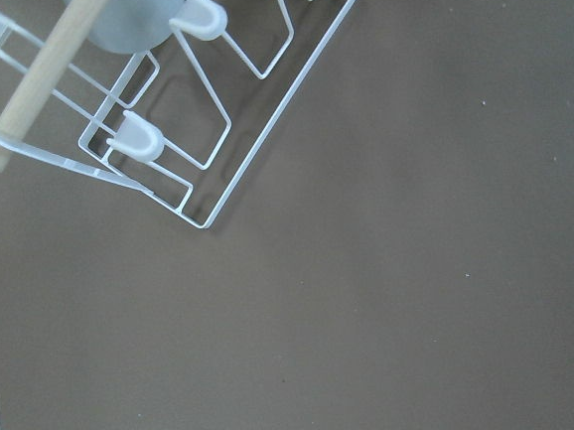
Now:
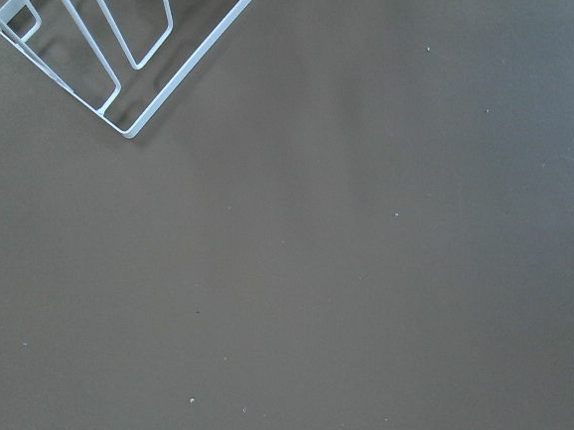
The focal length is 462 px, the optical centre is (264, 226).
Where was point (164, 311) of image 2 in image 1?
[253, 383]
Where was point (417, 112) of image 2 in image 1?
[477, 169]
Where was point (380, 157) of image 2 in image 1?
[443, 219]
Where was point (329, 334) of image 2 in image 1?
[409, 395]
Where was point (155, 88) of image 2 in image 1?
[223, 181]
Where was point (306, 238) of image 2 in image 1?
[377, 306]
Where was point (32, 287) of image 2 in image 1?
[140, 369]
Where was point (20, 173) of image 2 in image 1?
[118, 271]
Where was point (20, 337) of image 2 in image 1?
[135, 412]
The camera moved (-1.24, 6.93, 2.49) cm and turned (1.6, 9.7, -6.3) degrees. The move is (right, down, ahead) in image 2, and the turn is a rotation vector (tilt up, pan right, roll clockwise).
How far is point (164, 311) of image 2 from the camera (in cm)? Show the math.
Match in image 1: (253, 383)
Lens distortion: small
With the camera's turn undone = (253, 383) rotated by (-1.6, -9.7, 6.3) degrees = (155, 395)
Disparity in y = 395 - 311 = 84 px
Pixels from centre = 395 - 226 = 169 px
Depth = (focal length · move down - pixels from centre · move ahead) / disparity = (462 · 6.93 - 169 · 2.49) / 84 = (3201.66 - 420.81) / 84 = 2780.85 / 84 = 33.1 cm
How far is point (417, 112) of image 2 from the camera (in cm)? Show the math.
Match in image 1: (477, 169)
Lens distortion: small
With the camera's turn undone = (477, 169) rotated by (-1.6, -9.7, 6.3) degrees = (392, 203)
Disparity in y = 203 - 112 = 91 px
Pixels from centre = 203 - 226 = -23 px
Depth = (focal length · move down - pixels from centre · move ahead) / disparity = (462 · 6.93 - (-23) · 2.49) / 91 = (3201.66 - (-57.27)) / 91 = 3258.93 / 91 = 35.8 cm
